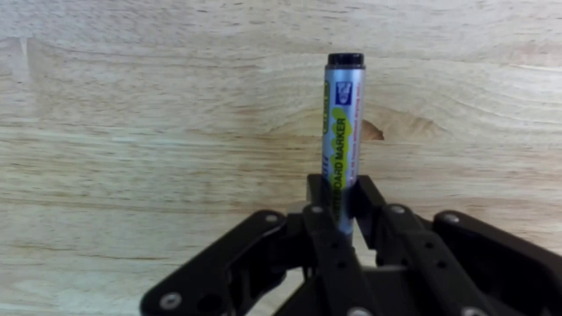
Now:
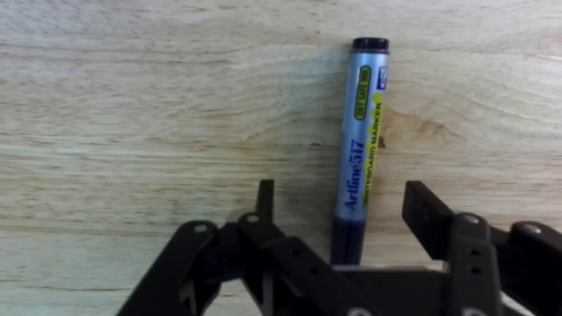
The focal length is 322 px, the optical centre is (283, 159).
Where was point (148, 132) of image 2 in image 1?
[187, 124]
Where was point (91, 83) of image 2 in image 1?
[142, 83]
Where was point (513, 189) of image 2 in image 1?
[491, 175]
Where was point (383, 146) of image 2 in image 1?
[382, 138]
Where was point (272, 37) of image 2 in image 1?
[293, 47]
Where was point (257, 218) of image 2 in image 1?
on the gripper
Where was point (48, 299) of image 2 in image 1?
[97, 266]
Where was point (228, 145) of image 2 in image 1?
[254, 136]
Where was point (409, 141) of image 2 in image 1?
[404, 134]
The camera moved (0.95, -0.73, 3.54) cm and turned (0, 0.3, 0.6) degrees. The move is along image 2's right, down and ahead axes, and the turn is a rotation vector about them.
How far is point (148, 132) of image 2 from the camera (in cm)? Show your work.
Match in image 1: (187, 124)
Lens distortion: small
Corrected for the turn = (187, 124) rotated by (0, -0.3, -0.6) degrees = (185, 125)
Shift in x = 185 - 148 = 37 px
Pixels from centre = 185 - 283 = -98 px
Depth = (focal length * move right - pixels from centre * move ahead) / shift = (322 * 0.95 - (-98) * 3.54) / 37 = (305.9 - (-346.92)) / 37 = 652.82 / 37 = 17.6 cm
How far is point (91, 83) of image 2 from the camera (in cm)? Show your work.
Match in image 1: (142, 83)
Lens distortion: small
Corrected for the turn = (142, 83) rotated by (0, -0.3, -0.6) degrees = (139, 84)
Shift in x = 139 - 91 = 48 px
Pixels from centre = 139 - 283 = -144 px
Depth = (focal length * move right - pixels from centre * move ahead) / shift = (322 * 0.95 - (-144) * 3.54) / 48 = (305.9 - (-509.76)) / 48 = 815.66 / 48 = 17.0 cm
